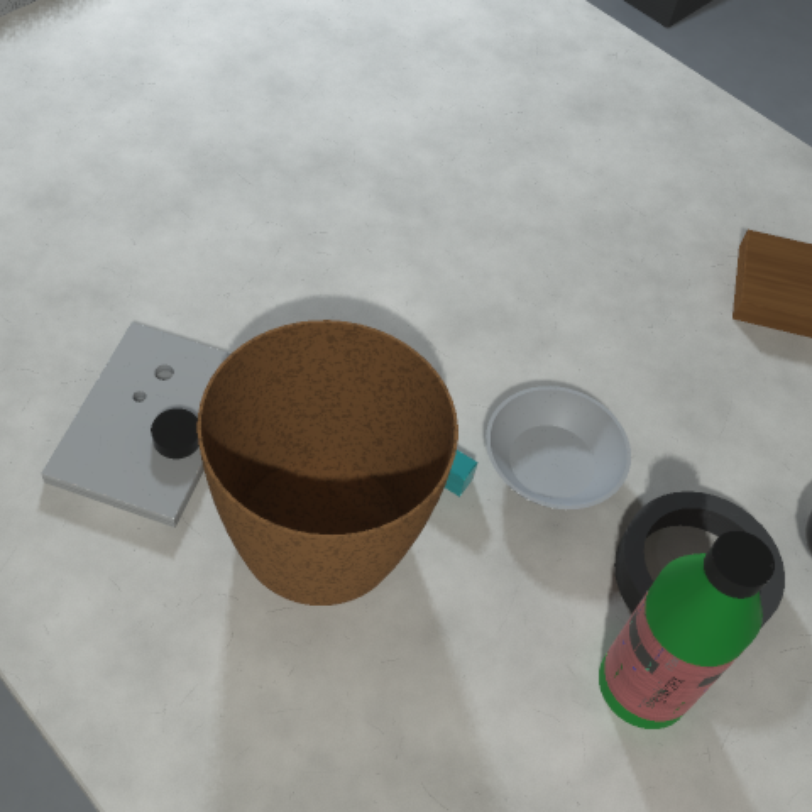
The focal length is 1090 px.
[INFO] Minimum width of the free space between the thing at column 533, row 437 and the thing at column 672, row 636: 0.082 m
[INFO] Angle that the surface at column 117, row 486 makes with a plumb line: 90°
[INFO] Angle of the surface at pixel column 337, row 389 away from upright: 9°
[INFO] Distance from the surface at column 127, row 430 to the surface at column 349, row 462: 0.151 m
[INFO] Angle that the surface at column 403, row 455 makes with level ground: 79°
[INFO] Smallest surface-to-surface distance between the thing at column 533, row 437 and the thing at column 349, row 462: 0.057 m
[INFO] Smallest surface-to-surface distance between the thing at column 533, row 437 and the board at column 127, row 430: 0.171 m
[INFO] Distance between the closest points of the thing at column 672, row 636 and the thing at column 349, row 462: 0.122 m
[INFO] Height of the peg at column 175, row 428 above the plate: 0.011 m
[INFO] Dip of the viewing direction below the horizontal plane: 55°
